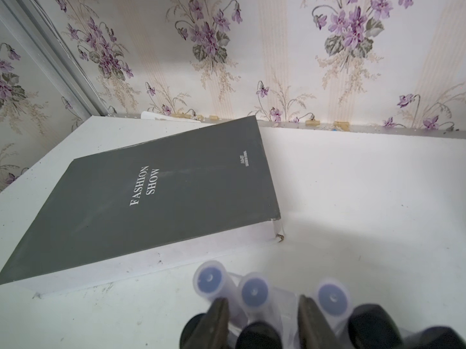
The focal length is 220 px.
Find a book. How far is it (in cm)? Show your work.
Pixel: (167, 201)
Edges: (22, 238), (270, 177)
Apparent size = √((270 − 22)² + (238 − 177)²) = 255 px
Actual size ≈ 26.9 cm
Distance from the camera = focal length × actual size ÷ apparent size = 220 × 26.9 ÷ 255 = 23.2 cm
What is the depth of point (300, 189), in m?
0.268
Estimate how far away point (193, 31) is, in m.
0.340
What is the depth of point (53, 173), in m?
0.363
